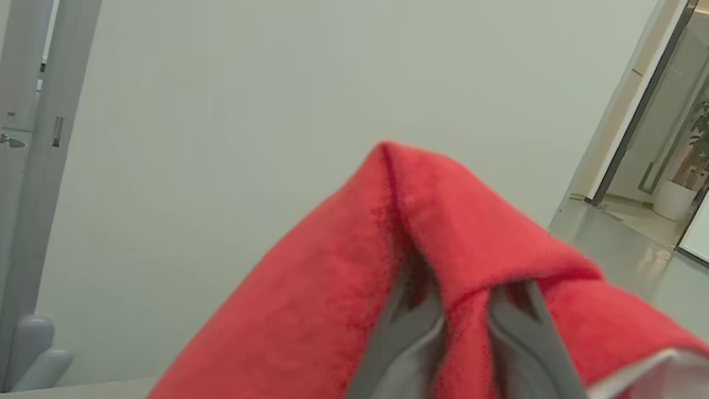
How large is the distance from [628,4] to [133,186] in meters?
0.982

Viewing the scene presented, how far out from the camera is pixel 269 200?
2.661 feet

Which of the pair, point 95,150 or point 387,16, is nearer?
point 95,150

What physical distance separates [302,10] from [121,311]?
48.5 cm

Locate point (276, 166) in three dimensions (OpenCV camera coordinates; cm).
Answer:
(-11.1, -4.9, 79.2)

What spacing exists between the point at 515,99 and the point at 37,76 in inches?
29.06

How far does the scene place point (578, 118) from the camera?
42.71 inches

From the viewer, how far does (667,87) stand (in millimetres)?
3745

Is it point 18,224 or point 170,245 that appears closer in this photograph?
point 18,224

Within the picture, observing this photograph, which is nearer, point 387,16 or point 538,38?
point 387,16

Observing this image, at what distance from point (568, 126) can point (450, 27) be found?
42.2cm

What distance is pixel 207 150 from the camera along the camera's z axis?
73.2 cm

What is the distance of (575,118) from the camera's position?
3.547 feet

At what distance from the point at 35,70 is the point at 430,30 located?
51.5 centimetres

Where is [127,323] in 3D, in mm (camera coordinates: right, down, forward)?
(-318, 177, 791)

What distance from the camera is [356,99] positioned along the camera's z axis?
80.3 cm

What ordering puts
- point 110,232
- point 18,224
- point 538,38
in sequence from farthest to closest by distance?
1. point 538,38
2. point 110,232
3. point 18,224

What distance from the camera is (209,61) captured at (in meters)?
0.684

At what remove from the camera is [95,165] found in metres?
0.676

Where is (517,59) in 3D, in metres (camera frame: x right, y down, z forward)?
(0.300, -0.259, 0.925)

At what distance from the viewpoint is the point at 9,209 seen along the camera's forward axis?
0.643 meters

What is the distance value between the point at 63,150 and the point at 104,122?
0.054m

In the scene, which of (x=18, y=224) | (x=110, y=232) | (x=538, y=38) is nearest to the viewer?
(x=18, y=224)
